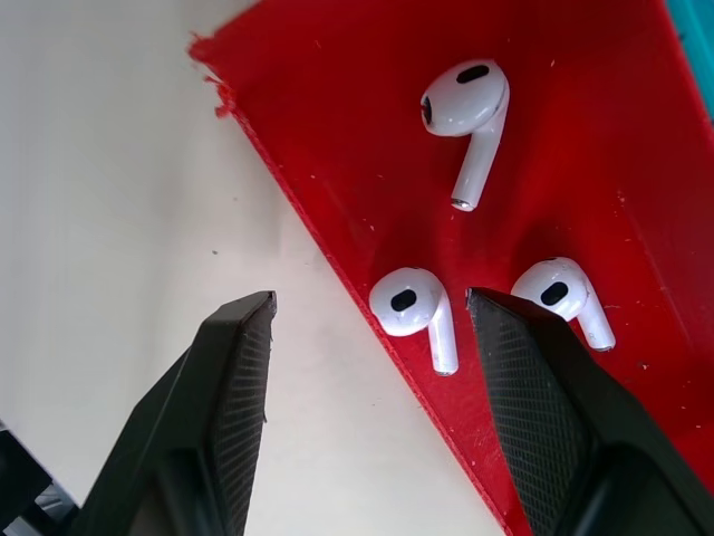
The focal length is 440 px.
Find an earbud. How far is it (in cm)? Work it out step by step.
Location: (464, 103)
Edges: (465, 63), (465, 210)
Size in the image = 210 - 63 = 147 px
Real size: about 3.5 cm
Depth = focal length * real size / size in the image = 440 * 3.5 / 147 = 10.5 cm
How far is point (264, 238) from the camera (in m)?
0.125
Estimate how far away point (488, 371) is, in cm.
9.7
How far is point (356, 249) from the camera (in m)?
0.122
